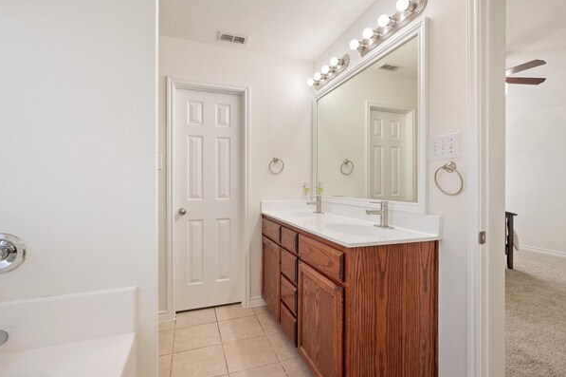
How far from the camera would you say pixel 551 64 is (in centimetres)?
323

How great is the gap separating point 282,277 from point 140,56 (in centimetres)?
160

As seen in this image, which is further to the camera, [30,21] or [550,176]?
[550,176]

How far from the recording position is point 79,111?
1.07m

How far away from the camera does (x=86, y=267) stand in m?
1.06

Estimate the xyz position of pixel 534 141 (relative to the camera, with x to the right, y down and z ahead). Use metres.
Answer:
(3.82, -0.70, 4.07)

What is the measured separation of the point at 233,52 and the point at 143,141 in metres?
1.70

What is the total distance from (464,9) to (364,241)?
3.81ft

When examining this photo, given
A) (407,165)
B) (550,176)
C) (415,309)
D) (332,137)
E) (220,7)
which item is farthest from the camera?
(550,176)

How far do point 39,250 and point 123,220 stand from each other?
30 cm

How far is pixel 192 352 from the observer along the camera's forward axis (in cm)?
177

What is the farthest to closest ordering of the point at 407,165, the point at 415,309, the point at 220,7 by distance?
the point at 220,7, the point at 407,165, the point at 415,309

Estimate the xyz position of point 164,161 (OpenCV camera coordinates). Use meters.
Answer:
(-1.00, -0.22, 2.24)

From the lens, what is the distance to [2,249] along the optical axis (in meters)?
0.95

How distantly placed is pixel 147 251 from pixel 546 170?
5.32m

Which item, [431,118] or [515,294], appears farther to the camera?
[515,294]

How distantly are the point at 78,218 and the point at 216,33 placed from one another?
1851 mm

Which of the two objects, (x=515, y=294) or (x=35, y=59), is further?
(x=515, y=294)

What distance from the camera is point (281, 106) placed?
8.57 ft

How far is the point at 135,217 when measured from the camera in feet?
3.71

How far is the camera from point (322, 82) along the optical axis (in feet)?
8.21

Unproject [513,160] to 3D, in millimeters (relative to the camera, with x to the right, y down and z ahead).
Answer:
(3740, -444, 4339)

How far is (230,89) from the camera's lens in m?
2.46
